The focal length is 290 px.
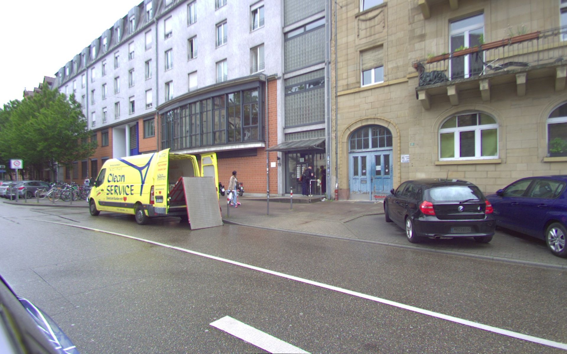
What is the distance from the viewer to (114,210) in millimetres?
11397

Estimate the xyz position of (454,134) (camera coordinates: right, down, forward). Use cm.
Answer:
(718, -164, 1207)

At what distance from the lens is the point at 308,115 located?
55.2 feet

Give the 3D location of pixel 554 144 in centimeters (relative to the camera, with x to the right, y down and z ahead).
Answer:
(926, -103, 990)

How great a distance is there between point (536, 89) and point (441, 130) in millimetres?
3107

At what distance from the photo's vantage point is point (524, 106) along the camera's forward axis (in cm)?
1022

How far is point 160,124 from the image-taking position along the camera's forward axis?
88.1 feet

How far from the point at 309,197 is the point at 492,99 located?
28.7 feet

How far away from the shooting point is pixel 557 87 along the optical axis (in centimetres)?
966

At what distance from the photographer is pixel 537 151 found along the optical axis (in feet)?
32.8

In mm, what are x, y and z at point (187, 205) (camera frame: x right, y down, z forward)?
(-2823, 899, 9135)

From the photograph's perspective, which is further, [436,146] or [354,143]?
[354,143]

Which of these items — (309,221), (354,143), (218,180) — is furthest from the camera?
(354,143)

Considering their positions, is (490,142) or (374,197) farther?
(374,197)

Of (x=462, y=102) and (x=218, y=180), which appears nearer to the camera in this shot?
(x=218, y=180)

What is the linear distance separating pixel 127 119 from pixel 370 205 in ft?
91.9

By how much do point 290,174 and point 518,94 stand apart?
11.5 m

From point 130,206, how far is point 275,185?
29.9 feet

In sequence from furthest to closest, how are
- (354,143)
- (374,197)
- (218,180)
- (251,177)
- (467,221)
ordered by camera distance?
(251,177)
(354,143)
(374,197)
(218,180)
(467,221)

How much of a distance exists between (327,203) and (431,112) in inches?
237

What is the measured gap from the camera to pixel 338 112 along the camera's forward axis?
15.3 m

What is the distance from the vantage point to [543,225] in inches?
234

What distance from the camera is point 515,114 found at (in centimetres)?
1036
